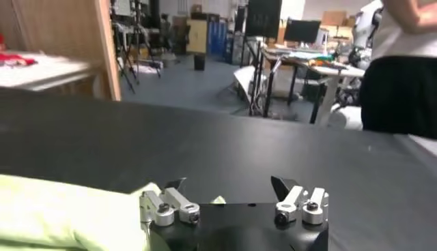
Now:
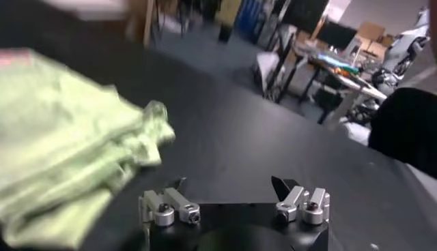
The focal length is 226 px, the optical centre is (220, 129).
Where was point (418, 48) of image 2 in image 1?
[379, 18]
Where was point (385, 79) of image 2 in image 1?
[361, 56]
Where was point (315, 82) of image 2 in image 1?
[297, 80]
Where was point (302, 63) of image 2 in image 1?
[277, 66]
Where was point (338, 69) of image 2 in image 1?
[312, 61]
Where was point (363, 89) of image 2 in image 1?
[341, 72]
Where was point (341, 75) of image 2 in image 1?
[315, 66]
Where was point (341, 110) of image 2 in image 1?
[329, 99]
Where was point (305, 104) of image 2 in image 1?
[294, 102]
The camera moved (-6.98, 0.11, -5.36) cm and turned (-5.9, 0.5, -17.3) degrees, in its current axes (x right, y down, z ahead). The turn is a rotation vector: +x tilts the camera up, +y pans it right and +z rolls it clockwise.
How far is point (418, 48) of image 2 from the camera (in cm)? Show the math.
In image 1: (379, 18)
Lens distortion: small
Corrected for the turn = (379, 18) rotated by (5.9, -0.5, 17.3) degrees = (414, 44)
Parallax in x = 414 − 418 = -4 px, too small to triangulate
Estimated depth ≈ 203.6 cm
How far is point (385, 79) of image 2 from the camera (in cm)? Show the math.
In image 1: (361, 56)
Lens distortion: small
Corrected for the turn = (361, 56) rotated by (5.9, -0.5, 17.3) degrees = (382, 77)
Parallax in x = 382 − 385 = -3 px, too small to triangulate
Estimated depth ≈ 212.0 cm
